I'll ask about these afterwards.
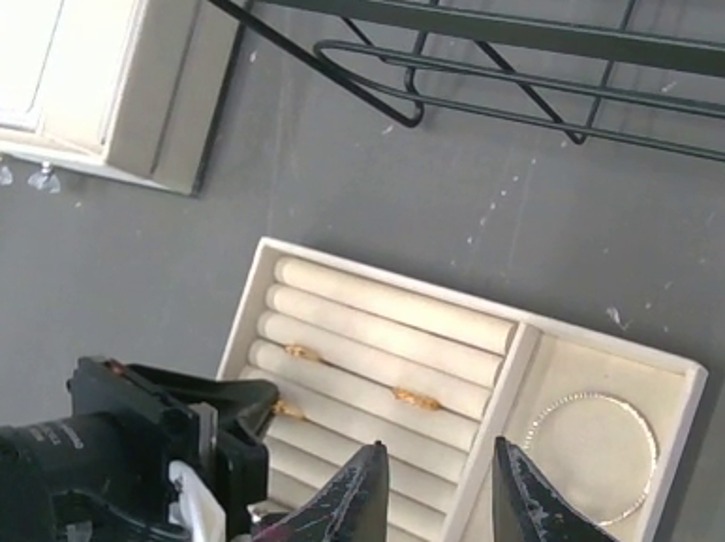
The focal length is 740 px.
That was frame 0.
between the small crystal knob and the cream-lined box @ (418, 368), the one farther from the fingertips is the small crystal knob.
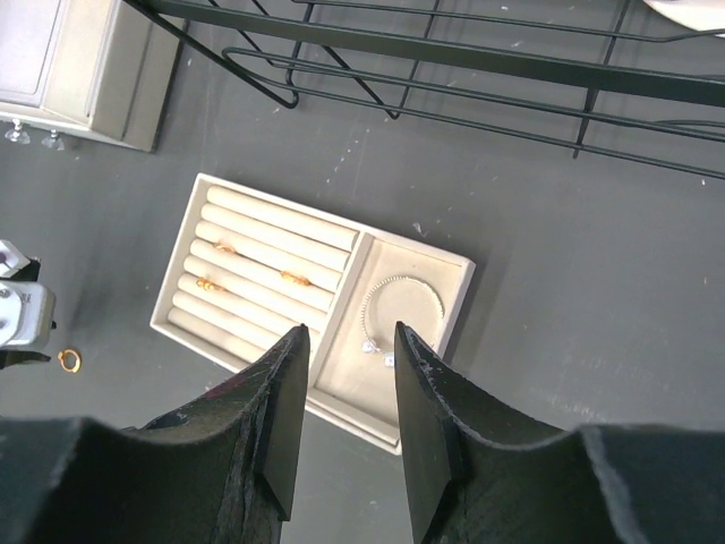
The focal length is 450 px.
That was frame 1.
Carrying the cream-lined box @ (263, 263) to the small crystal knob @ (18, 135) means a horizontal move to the left in the frame.
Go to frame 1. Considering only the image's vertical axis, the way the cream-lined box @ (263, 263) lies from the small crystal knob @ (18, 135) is down.
